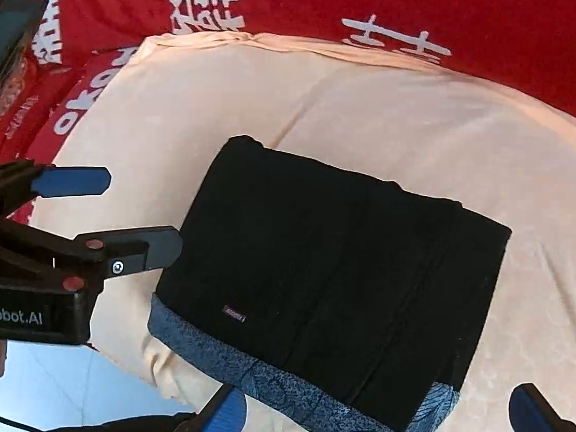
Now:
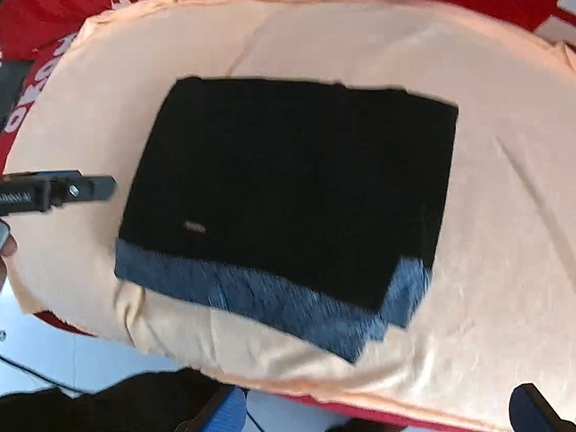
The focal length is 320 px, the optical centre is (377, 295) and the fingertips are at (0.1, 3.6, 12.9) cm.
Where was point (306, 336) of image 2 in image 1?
out of view
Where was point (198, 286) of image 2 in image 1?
[233, 374]
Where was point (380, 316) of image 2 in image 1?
out of view
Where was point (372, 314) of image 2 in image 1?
out of view
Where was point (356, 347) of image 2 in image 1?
out of view
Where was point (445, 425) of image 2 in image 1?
out of view
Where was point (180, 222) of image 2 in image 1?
[219, 304]
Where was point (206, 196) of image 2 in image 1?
[249, 283]
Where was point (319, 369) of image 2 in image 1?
out of view
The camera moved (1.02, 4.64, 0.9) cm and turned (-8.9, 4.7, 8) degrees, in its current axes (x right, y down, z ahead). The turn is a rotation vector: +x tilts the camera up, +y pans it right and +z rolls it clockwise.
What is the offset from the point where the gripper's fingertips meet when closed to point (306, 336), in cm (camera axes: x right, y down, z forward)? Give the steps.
Same point in image 1: out of view, so can't triangulate
Estimated depth ≈ 20.7 cm
Right of the camera = (x − centre x) × depth ÷ focal length = (306 − 377) × 20.7 ÷ 320 = -4.6 cm
Down from the camera = (y − centre y) × depth ÷ focal length = (336 − 295) × 20.7 ÷ 320 = 2.7 cm
From the fingertips = (right, down, depth) − fingertips = (-4.6, 2.7, 20.7) − (0.1, 3.6, 12.9) = (-4.7, -0.9, 7.8) cm
Between the fingers? no
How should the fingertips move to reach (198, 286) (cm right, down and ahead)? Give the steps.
Same point in image 1: (233, 374)
Lens distortion: too large to triangulate
Estimated depth ≈ 20.7 cm
Right of the camera ≈ -13.1 cm
Down from the camera ≈ -0.7 cm
From the fingertips = (right, down, depth) − fingertips = (-13.1, -0.7, 20.7) − (0.1, 3.6, 12.9) = (-13.2, -4.3, 7.8) cm
Between the fingers? no
